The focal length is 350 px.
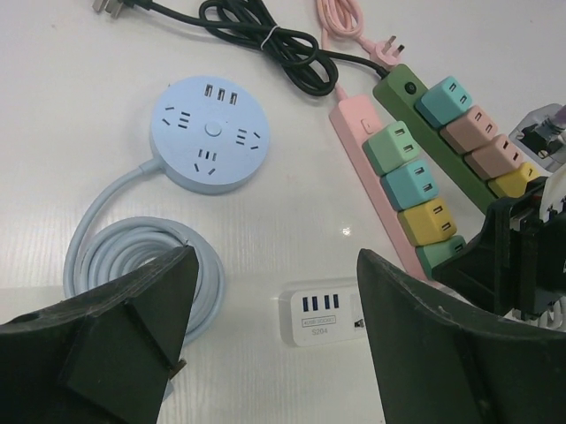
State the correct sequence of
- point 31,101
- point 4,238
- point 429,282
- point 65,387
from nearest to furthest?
point 65,387 → point 4,238 → point 31,101 → point 429,282

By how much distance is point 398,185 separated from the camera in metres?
0.347

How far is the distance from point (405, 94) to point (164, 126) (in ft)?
0.915

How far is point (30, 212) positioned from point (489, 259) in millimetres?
373

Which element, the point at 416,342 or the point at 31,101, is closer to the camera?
the point at 416,342

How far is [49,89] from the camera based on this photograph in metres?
0.299

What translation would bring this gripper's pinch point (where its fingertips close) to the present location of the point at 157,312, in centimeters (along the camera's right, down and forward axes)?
(-3.5, 1.3, -4.5)

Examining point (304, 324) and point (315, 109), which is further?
point (315, 109)

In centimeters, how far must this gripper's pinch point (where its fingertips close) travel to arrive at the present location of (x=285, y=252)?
19.7

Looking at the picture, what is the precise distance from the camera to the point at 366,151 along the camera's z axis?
1.198 feet

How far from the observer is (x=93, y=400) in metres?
0.073

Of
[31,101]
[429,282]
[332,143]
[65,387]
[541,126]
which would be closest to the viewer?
[65,387]

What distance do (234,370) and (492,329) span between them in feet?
0.929

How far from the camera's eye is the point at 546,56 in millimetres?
584

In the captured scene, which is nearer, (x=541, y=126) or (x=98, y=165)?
(x=541, y=126)

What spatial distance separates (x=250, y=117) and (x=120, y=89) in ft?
0.405

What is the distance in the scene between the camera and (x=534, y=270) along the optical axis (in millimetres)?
244

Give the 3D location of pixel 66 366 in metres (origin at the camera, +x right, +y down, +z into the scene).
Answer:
(-0.040, 0.028, 0.063)

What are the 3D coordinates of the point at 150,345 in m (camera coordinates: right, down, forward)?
(-0.040, 0.038, 0.100)

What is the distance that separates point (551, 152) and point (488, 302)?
13.1 centimetres

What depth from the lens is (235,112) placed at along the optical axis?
0.326 metres

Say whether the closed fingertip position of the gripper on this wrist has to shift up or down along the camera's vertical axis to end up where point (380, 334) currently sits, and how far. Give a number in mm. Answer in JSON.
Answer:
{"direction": "down", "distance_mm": 22}

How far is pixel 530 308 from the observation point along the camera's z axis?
254mm

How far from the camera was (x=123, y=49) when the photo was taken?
0.328 meters

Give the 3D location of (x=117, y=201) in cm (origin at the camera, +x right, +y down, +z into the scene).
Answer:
(-14.8, -1.2, 30.0)

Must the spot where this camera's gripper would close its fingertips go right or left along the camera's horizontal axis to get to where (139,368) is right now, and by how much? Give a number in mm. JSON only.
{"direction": "left", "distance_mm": 36}

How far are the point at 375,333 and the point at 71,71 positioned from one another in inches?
13.40
